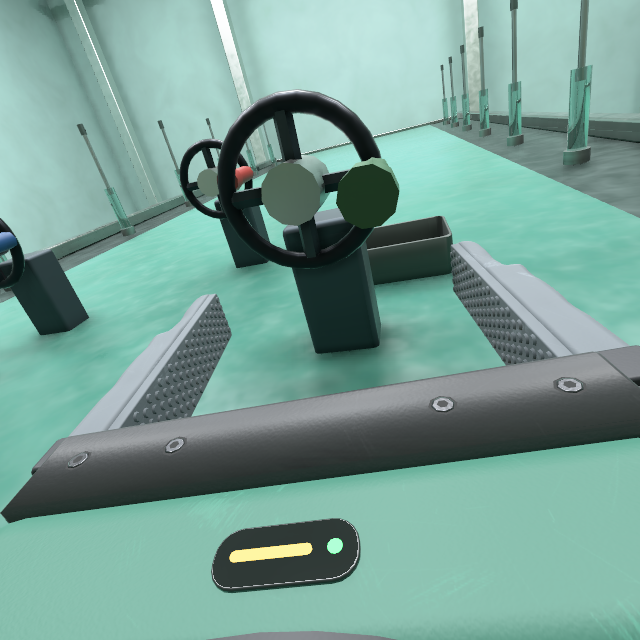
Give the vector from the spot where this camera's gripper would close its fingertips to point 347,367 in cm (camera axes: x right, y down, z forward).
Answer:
(1.5, 5.0, 11.5)

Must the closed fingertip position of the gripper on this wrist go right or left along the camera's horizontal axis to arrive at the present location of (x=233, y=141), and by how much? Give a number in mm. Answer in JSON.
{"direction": "left", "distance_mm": 59}

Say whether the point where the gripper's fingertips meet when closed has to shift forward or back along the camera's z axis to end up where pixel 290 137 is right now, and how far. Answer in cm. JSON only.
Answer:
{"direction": "forward", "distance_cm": 4.0}

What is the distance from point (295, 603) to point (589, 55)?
4.11m

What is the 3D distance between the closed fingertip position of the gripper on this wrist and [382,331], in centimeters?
16.1

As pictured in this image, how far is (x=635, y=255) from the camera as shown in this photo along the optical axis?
35.3cm

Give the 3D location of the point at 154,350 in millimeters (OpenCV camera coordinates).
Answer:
(-61, 11, 142)

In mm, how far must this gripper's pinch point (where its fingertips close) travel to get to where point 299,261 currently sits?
83

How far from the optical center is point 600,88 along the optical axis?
3.02 m

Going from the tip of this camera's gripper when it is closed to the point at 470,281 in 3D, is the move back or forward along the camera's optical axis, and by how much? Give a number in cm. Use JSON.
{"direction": "back", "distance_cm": 3.5}

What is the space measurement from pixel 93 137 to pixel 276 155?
70.07 inches

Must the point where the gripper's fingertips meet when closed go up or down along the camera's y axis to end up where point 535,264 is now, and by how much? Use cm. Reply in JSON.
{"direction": "up", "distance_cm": 4.2}

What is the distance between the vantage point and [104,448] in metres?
0.08

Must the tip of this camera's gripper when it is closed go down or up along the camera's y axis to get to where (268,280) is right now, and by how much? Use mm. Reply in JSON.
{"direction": "up", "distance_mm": 42}

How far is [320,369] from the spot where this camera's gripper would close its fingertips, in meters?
0.13

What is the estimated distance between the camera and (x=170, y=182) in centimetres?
397.6

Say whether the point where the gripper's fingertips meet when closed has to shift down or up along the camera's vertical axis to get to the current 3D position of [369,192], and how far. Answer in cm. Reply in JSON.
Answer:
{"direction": "up", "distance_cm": 4.2}

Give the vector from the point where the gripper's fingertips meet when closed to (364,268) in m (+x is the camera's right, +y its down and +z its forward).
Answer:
(0.027, -0.025, 0.104)

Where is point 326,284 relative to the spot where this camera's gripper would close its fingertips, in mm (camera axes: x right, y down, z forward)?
(-2, -14, 111)

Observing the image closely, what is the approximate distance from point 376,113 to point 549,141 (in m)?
2.68
